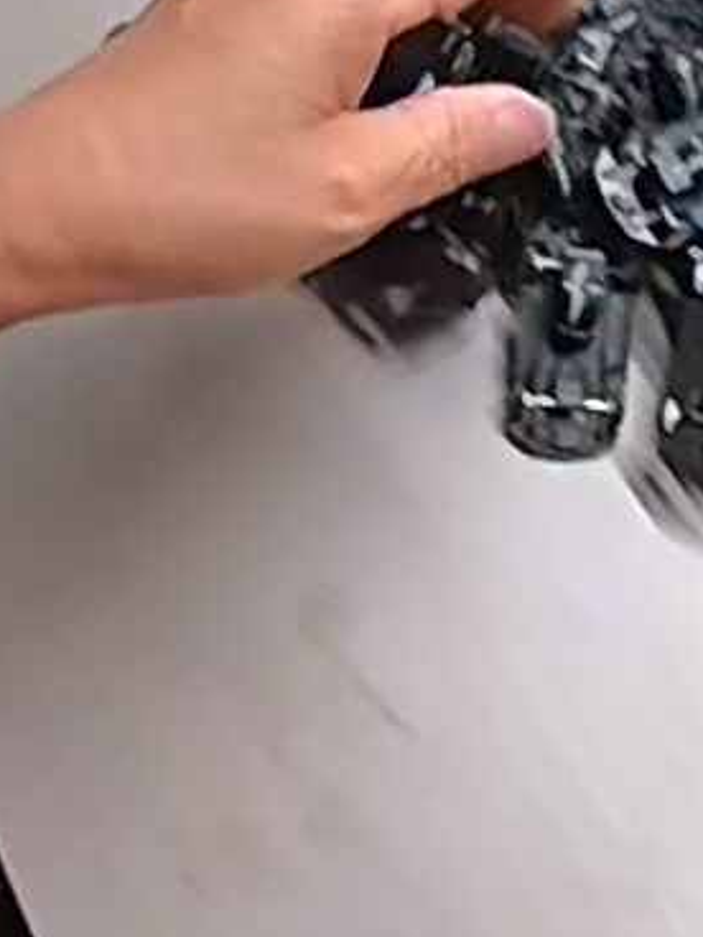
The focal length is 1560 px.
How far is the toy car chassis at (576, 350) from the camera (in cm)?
41.7
